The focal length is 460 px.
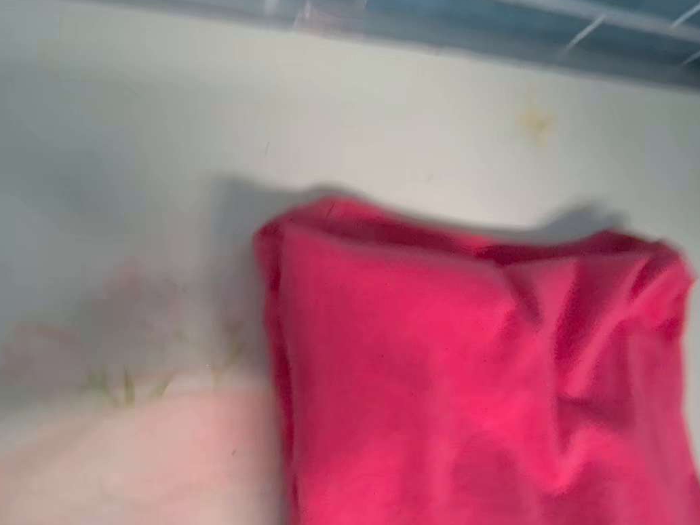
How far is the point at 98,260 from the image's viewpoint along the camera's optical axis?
158 millimetres

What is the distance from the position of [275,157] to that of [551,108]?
18.5 cm

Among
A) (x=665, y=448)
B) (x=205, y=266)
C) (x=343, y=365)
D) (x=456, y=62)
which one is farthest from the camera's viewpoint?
(x=456, y=62)

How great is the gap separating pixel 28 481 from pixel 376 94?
0.212m

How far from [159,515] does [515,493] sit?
12.9 cm

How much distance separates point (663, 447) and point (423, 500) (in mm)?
138

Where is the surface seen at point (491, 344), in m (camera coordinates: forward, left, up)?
(0.182, -0.054, -0.031)

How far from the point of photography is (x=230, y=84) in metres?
0.204

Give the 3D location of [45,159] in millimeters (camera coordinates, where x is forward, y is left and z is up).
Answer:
(160, 112, 35)

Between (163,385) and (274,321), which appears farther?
(274,321)

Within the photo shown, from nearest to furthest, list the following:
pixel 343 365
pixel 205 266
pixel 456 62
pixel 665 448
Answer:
pixel 343 365, pixel 205 266, pixel 665 448, pixel 456 62

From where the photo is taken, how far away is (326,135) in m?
0.218

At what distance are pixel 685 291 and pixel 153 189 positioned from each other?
260 millimetres

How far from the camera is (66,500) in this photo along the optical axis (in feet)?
0.438

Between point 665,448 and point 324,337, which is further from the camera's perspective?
point 665,448

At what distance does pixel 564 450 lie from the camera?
7.36 inches

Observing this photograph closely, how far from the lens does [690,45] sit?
15.05 inches

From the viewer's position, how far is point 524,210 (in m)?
0.264

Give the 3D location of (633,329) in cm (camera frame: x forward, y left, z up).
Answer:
(22.9, -13.3, -3.1)

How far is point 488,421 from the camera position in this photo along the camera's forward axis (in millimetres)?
175

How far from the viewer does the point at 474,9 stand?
29.4cm

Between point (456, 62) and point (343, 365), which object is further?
point (456, 62)
